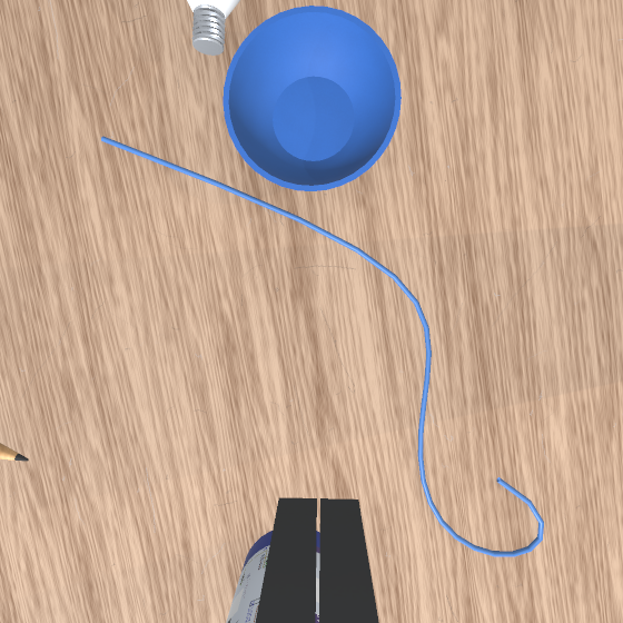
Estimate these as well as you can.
(1) What left-right shift would put the TCP in line with the bowl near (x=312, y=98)?
Solution: 0.5 centimetres left.
(2) Is pixel (x=357, y=451) found on the right side of the jaws from the camera's view?
[A] No
[B] Yes
Solution: B
(3) In 3D, how far are the fingertips from pixel (x=178, y=436)?
[A] 40.3 centimetres
[B] 19.7 centimetres
Solution: B
(4) For the next grasp on pixel (x=424, y=179), shift left or shift right?
[A] left
[B] right
Solution: B
